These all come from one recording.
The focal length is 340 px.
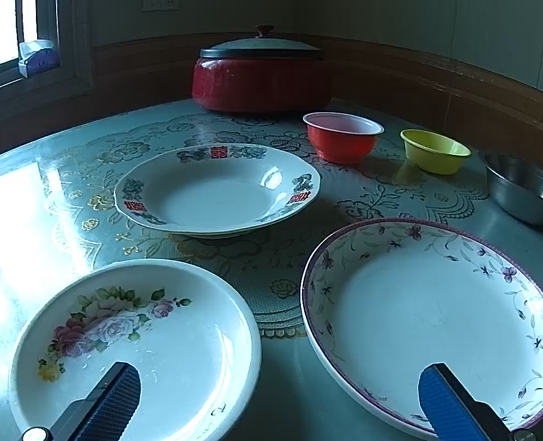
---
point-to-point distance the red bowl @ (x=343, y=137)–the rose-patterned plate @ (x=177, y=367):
34.4 centimetres
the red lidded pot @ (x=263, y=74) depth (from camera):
60.8 centimetres
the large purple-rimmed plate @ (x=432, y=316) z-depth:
20.9 centimetres
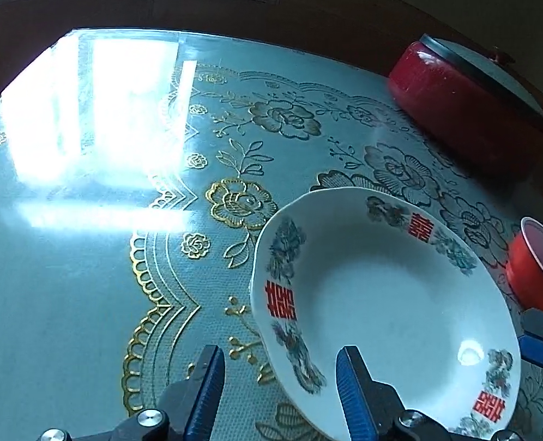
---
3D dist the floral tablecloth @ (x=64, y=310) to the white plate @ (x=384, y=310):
19.9 centimetres
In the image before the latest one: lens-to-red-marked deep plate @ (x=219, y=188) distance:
35.4 centimetres
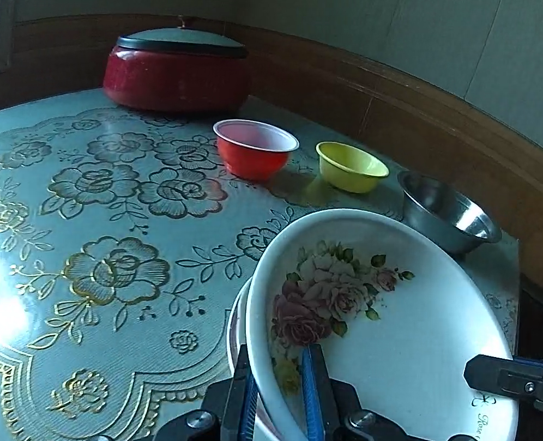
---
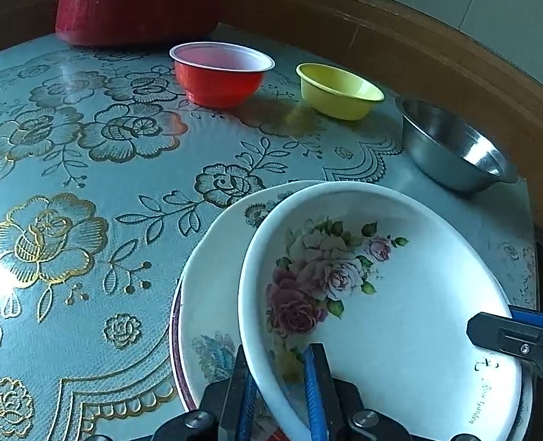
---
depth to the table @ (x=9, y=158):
23.0 centimetres
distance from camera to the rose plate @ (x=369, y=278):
16.6 centimetres
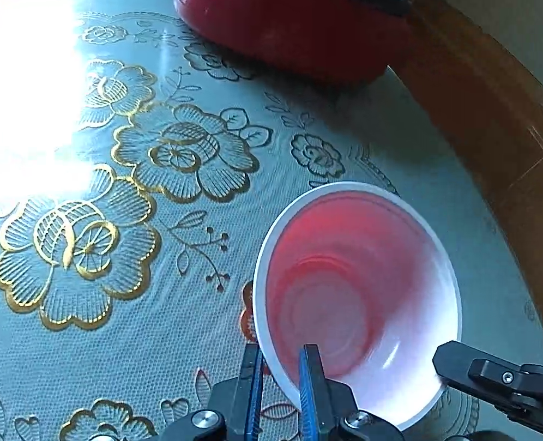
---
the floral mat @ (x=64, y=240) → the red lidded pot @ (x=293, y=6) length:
31.5 centimetres
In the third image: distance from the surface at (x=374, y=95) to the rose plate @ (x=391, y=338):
130.6 centimetres
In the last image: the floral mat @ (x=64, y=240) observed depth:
17.7 centimetres
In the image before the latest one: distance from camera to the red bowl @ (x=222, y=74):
30.3 centimetres
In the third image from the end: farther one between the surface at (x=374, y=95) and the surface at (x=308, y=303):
the surface at (x=374, y=95)
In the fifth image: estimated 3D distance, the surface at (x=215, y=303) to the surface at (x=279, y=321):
4.6 centimetres
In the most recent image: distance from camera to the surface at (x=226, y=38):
34.5 centimetres
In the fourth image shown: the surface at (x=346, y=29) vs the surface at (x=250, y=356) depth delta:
102.5 centimetres
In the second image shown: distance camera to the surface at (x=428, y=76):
43.8 centimetres
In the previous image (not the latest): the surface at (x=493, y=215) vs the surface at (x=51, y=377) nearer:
the surface at (x=51, y=377)
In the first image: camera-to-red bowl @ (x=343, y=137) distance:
41.7 centimetres
